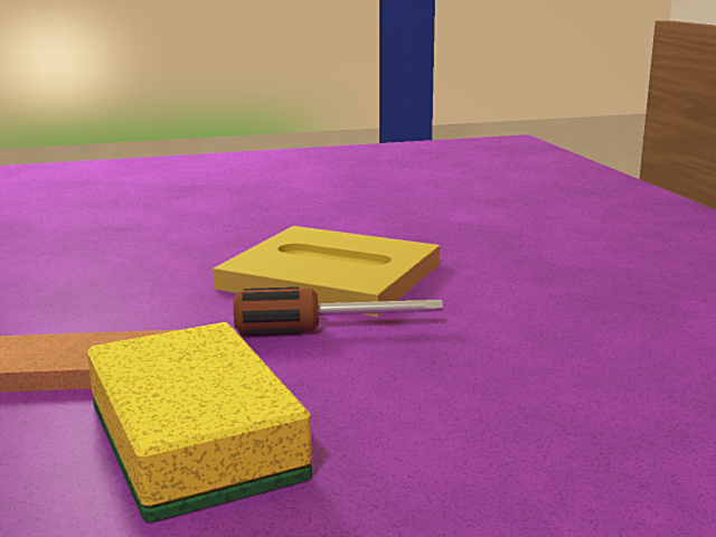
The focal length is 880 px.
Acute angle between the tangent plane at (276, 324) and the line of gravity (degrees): 23°
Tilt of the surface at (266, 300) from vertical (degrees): 39°
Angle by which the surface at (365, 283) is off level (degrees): 0°
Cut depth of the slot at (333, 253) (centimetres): 0.5 cm
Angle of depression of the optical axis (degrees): 19°
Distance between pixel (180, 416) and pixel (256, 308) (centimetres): 14.0 cm
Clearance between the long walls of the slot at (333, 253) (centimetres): 2.2 cm
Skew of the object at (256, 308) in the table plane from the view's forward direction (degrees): 86°
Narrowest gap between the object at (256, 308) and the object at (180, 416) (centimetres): 4.2 cm
